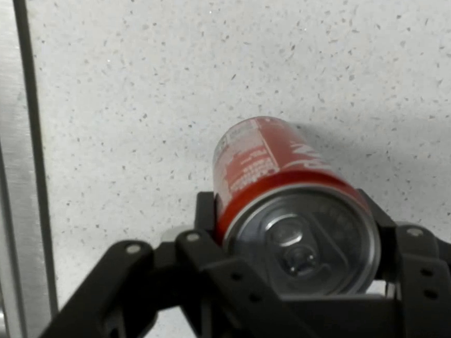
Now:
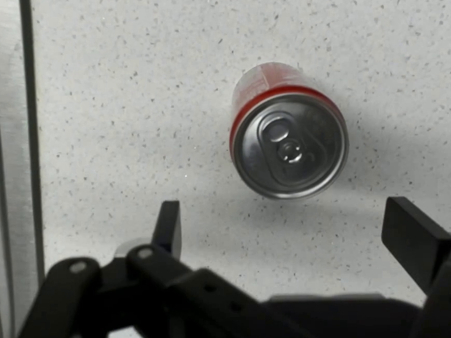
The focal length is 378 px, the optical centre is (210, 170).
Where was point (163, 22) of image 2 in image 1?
[171, 61]
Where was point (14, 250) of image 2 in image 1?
[28, 302]
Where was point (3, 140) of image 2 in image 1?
[11, 191]
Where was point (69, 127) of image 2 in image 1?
[79, 174]
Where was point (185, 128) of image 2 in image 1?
[200, 168]
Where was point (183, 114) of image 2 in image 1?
[198, 155]
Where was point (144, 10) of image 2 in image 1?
[151, 49]
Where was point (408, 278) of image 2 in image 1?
hidden
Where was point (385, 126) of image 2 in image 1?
[418, 155]
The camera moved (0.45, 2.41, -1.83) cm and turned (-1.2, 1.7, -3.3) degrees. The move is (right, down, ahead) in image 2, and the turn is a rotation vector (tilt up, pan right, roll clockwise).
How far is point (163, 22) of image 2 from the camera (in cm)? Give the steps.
In image 1: (171, 61)
Lens distortion: small
Corrected for the turn = (171, 61) rotated by (1.2, -1.7, 3.3) degrees = (166, 50)
Disparity in y = 50 - 22 = 28 px
Pixels from centre = 50 - 170 = -120 px
Depth = (focal length × move down - pixels from centre × move ahead) / disparity = (378 × 2.41 - (-120) × (-1.83)) / 28 = (910.98 - 219.6) / 28 = 691.38 / 28 = 24.7 cm
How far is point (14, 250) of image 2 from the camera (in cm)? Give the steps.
In image 1: (28, 302)
Lens distortion: small
Corrected for the turn = (28, 302) rotated by (1.2, -1.7, 3.3) degrees = (8, 284)
Disparity in y = 284 - 250 = 34 px
Pixels from centre = 284 - 170 = 114 px
Depth = (focal length × move down - pixels from centre × move ahead) / disparity = (378 × 2.41 - 114 × (-1.83)) / 34 = (910.98 - (-208.62)) / 34 = 1119.6 / 34 = 32.9 cm
